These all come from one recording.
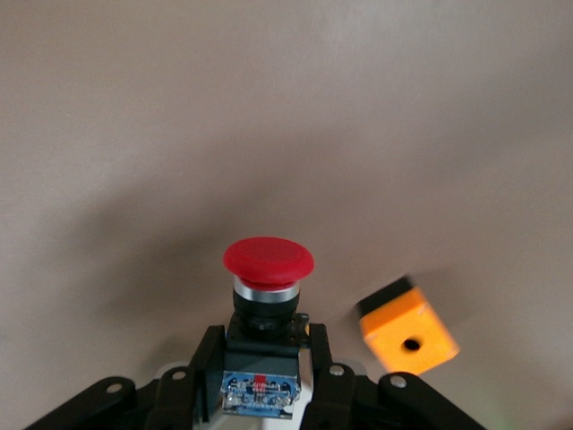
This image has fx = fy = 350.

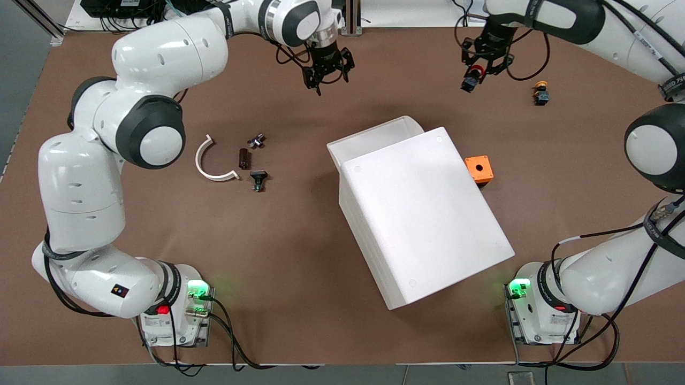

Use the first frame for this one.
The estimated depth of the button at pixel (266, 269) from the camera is 5.1 in.
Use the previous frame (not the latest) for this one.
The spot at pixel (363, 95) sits 13.5 in from the camera.
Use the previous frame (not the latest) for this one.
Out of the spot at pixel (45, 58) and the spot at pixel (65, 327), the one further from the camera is the spot at pixel (65, 327).
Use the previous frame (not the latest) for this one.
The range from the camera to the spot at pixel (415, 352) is 14.6 in.
